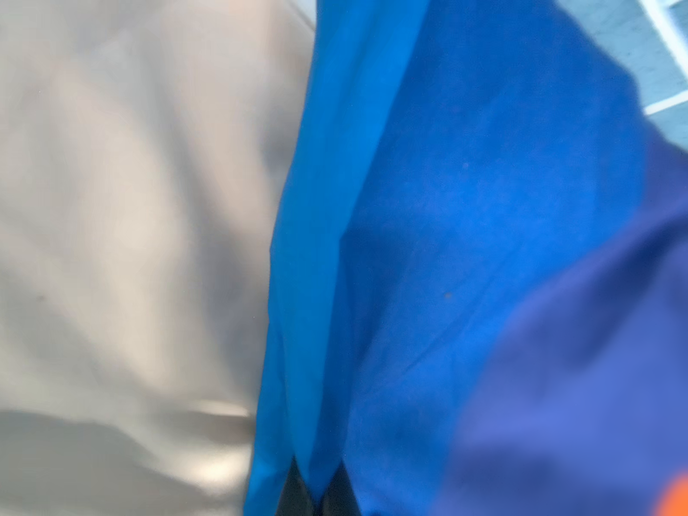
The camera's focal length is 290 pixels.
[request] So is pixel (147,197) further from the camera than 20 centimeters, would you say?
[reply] No.
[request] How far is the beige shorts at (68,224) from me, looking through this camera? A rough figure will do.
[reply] 8 centimeters.
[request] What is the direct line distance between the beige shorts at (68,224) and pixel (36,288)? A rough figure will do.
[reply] 2 centimeters.
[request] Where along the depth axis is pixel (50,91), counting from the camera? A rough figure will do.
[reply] 8 centimeters.
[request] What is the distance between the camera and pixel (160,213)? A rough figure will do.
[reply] 9 centimeters.
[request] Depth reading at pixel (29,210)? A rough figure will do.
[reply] 8 centimeters.
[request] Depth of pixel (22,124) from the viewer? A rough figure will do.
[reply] 8 centimeters.
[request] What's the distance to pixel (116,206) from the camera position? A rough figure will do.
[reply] 9 centimeters.
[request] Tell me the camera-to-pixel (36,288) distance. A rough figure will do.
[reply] 8 centimeters.
